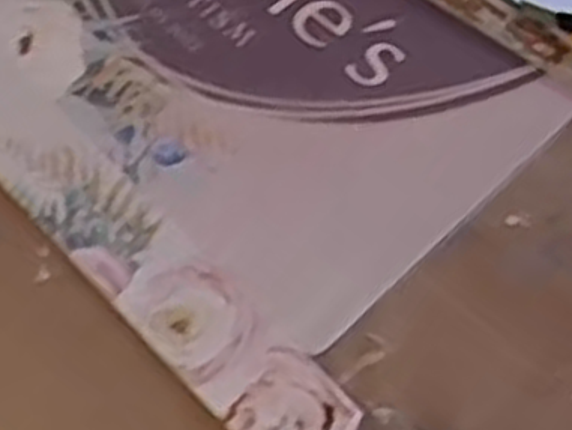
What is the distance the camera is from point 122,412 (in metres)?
0.79

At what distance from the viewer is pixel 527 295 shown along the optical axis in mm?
809

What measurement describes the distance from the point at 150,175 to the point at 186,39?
13.1 centimetres

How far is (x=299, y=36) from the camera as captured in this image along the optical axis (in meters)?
0.94

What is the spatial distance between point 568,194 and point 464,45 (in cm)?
15.6

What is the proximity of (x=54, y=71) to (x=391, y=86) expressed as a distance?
0.886 feet

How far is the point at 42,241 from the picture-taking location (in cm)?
85.6

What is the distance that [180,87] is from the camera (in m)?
0.92

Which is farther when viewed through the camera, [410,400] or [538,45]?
[538,45]

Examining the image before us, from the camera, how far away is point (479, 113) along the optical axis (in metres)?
0.89

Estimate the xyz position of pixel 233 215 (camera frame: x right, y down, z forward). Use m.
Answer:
(-0.038, 0.000, 0.849)

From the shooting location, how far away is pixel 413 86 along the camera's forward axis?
90.6 centimetres

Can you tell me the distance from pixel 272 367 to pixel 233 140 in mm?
191

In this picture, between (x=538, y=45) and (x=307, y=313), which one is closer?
(x=307, y=313)

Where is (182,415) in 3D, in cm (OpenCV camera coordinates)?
(-6.8, 13.2, 78.1)

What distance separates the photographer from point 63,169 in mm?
883

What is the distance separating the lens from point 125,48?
0.94m

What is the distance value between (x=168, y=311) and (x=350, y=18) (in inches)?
11.67

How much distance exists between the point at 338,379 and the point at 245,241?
0.12 meters

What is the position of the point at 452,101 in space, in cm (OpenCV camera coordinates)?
(13.3, -9.0, 90.3)
